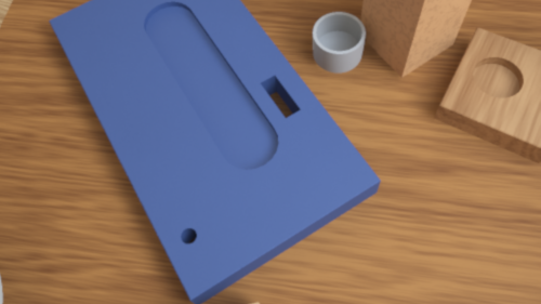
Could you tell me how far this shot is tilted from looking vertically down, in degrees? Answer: approx. 24 deg
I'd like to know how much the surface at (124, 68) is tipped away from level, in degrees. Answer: approx. 0 deg
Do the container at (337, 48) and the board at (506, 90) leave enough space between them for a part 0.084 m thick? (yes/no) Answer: no
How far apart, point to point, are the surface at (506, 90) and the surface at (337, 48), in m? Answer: approx. 0.109 m
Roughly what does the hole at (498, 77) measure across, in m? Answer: approx. 0.029 m
